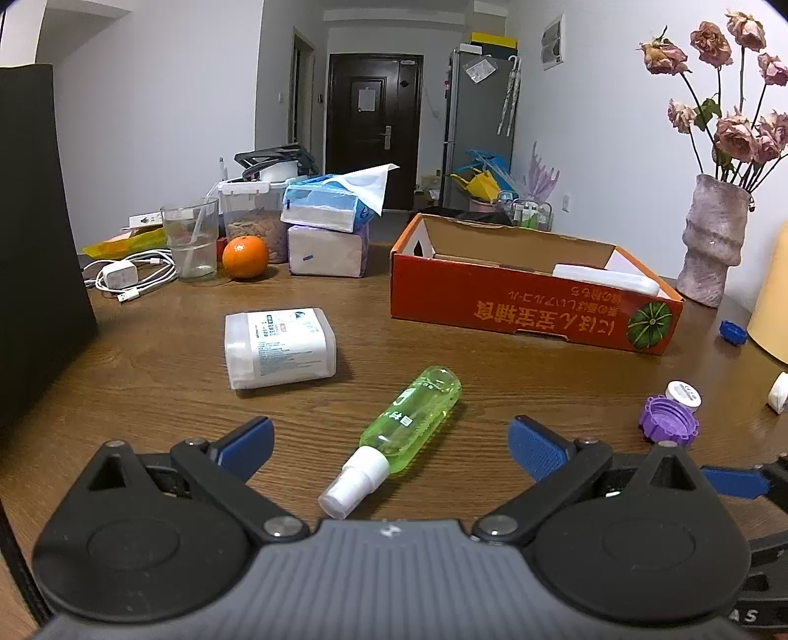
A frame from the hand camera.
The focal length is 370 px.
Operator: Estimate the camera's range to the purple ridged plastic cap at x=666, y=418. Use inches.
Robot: It's about 9.1 inches away.
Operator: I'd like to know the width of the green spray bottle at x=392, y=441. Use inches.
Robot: About 1.3 inches, judging by the image.
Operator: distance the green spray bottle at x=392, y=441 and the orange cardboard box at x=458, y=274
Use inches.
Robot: Around 7.7 inches, point to point.
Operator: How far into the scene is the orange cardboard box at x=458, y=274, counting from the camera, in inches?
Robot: It's 13.6 inches away.
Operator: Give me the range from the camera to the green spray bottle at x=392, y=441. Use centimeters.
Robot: Its depth is about 20.0 centimeters.
